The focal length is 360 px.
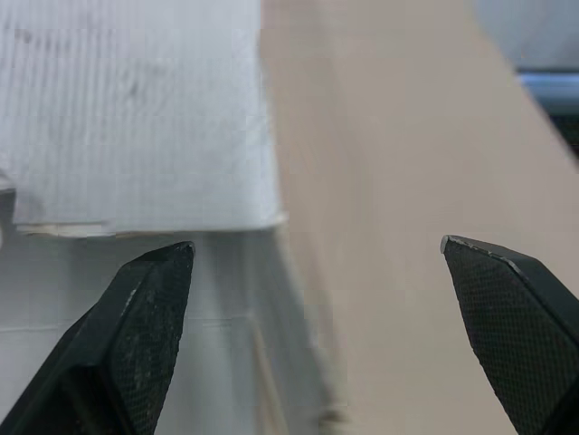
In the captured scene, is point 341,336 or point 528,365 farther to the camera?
point 341,336

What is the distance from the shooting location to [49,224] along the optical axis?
0.258 feet

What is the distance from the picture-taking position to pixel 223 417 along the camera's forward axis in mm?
147

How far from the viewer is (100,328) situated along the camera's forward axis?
6.0cm

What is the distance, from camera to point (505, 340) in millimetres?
73

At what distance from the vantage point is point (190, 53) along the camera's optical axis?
0.331ft

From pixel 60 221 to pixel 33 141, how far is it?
21mm

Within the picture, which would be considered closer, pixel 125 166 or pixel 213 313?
pixel 125 166

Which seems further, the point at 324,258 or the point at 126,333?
the point at 324,258

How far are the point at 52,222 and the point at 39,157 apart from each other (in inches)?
0.66

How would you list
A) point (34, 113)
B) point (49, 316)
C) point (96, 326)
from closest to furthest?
point (96, 326), point (34, 113), point (49, 316)

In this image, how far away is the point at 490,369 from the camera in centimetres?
7.8

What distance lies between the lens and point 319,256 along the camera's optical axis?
187 mm

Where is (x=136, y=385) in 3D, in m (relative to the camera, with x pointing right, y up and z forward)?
(-0.028, -0.030, 0.064)

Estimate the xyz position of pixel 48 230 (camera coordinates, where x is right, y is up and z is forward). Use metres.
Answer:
(-0.054, -0.003, 0.078)

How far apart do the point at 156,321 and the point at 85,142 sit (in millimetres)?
48

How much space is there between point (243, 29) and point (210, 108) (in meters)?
0.032

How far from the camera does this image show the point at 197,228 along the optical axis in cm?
8.6

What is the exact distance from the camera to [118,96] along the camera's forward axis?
0.092m

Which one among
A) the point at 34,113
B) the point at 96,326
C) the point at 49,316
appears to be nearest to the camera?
the point at 96,326

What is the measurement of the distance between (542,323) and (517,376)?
1.4 cm

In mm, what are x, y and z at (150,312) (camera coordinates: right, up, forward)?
(-28, -19, 71)
